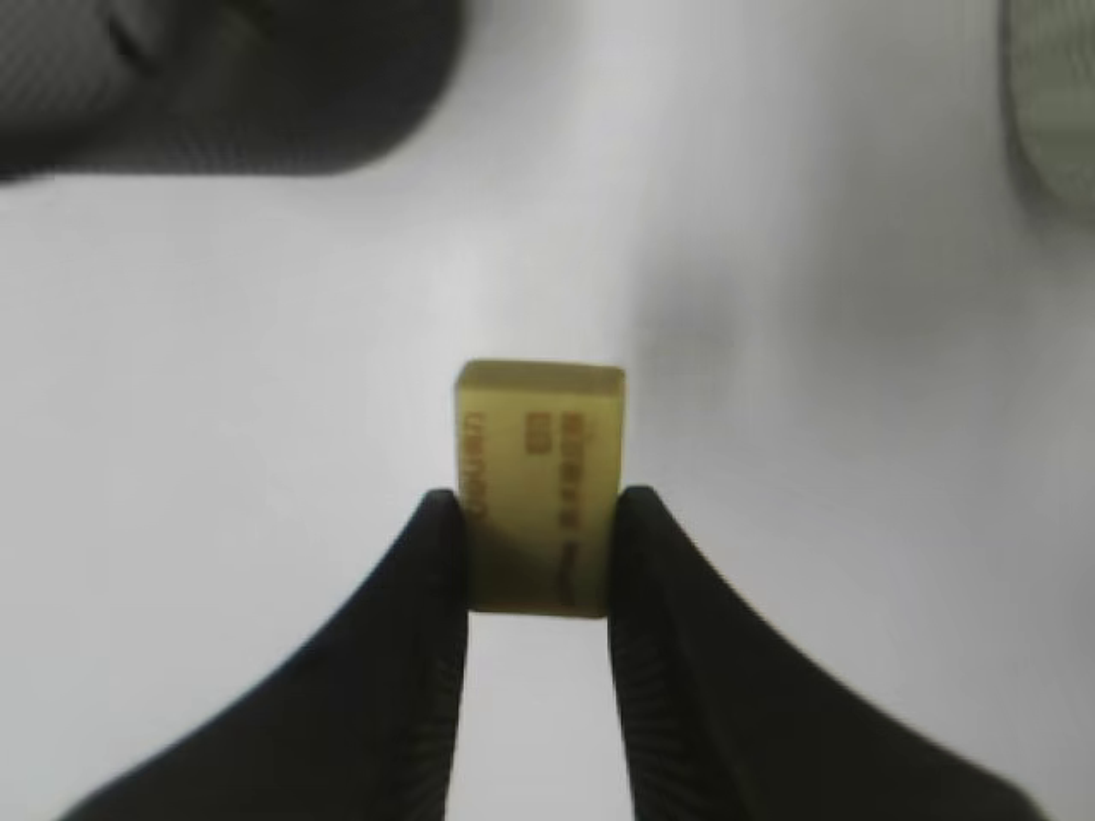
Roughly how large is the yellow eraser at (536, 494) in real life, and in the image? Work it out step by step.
True size ≈ 3.7 cm
Edge pixels: (531, 615), (542, 361)
Size in pixels = √((542 - 531)² + (615 - 361)²) = 254 px
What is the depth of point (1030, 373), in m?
0.174
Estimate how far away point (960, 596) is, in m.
0.189
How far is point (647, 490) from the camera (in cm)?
11.7
